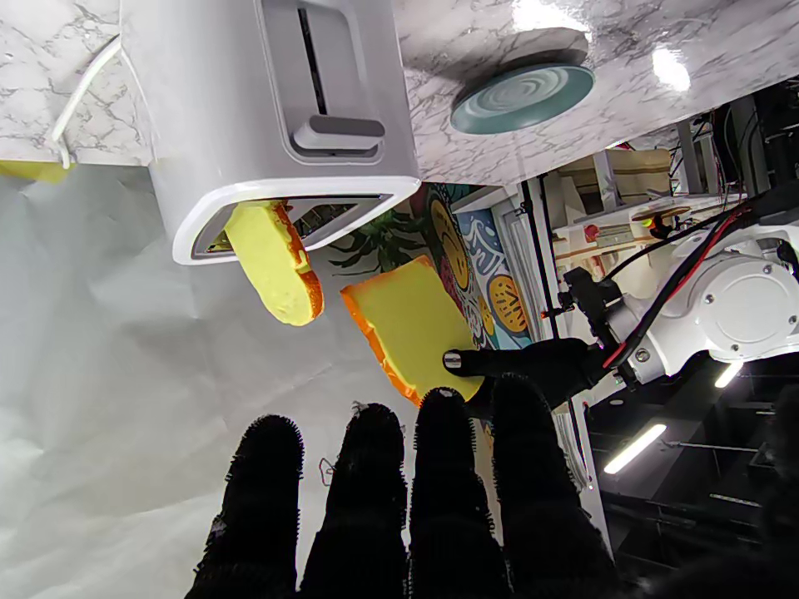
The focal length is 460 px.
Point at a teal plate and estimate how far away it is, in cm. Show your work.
Location: (535, 92)
Opposite edges: (451, 119), (593, 77)
Span in the image = sqrt((593 - 451)**2 + (119 - 77)**2) = 148 px
Actual span ~ 17.9 cm
Distance from the camera = focal length * actual span / span in the image = 460 * 17.9 / 148 = 55.6 cm
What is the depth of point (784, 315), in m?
0.339
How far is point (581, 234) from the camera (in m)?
2.754
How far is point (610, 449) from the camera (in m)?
4.354
